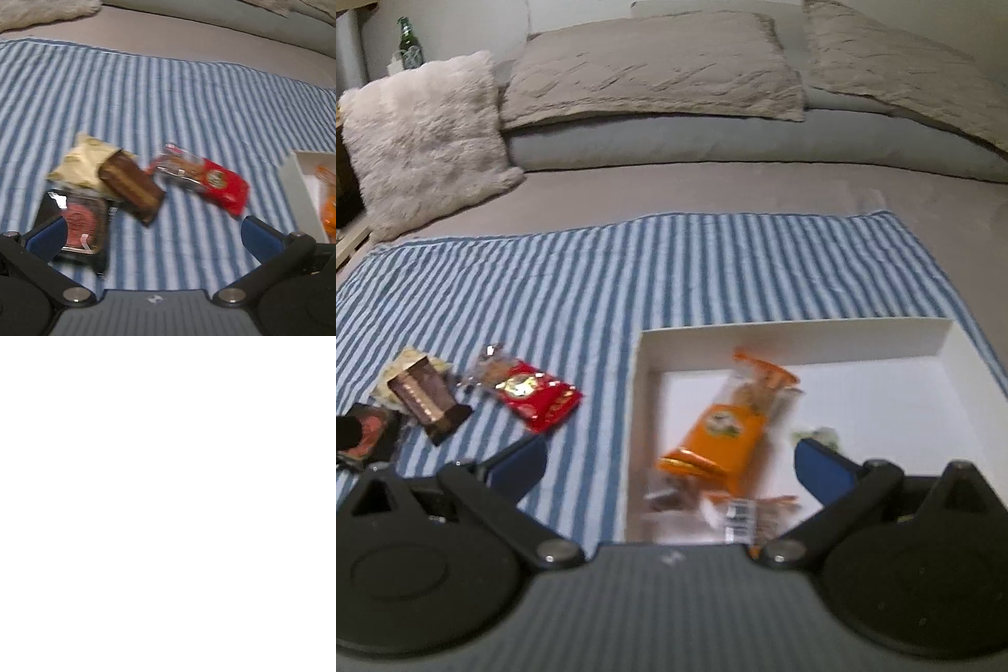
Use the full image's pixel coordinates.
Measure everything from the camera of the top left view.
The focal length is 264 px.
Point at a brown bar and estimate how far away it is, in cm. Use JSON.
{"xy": [132, 187], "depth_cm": 29.0}
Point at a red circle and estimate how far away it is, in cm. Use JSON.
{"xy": [83, 220], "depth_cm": 25.1}
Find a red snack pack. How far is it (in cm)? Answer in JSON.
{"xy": [208, 181], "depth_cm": 32.5}
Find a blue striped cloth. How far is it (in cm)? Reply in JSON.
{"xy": [120, 97], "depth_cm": 43.3}
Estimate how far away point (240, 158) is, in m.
0.39
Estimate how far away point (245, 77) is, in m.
0.54
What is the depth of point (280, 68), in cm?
66.8
